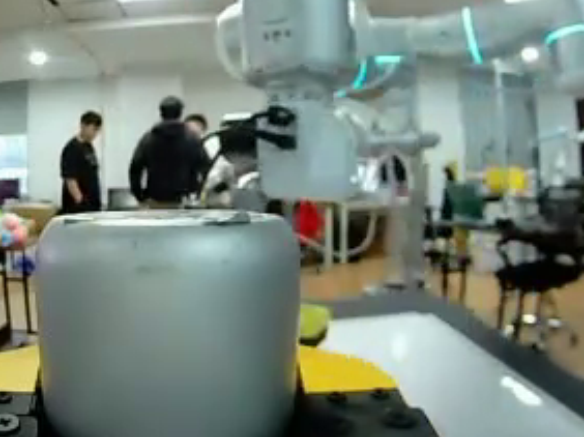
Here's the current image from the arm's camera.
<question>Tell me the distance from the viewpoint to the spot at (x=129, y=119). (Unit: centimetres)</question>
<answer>464.6 centimetres</answer>
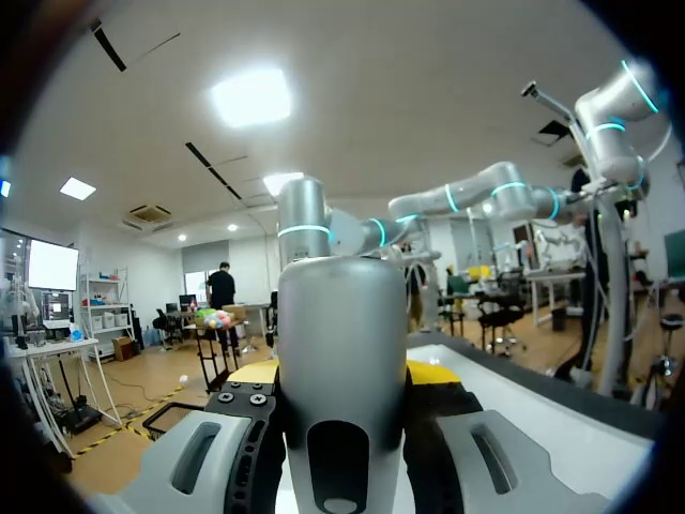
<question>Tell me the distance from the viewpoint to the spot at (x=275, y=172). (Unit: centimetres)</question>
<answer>287.9 centimetres</answer>
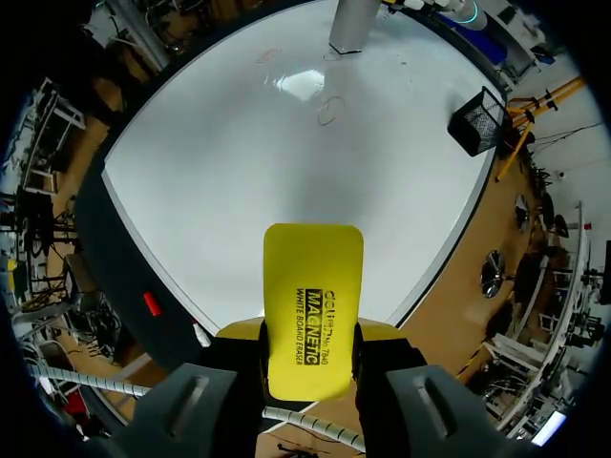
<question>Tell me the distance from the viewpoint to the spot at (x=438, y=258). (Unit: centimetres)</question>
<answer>24.7 centimetres</answer>
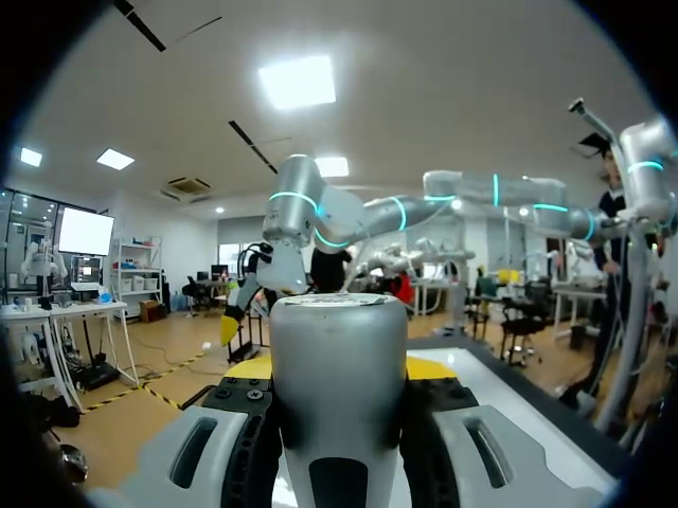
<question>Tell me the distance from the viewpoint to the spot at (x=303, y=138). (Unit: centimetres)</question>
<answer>243.3 centimetres</answer>
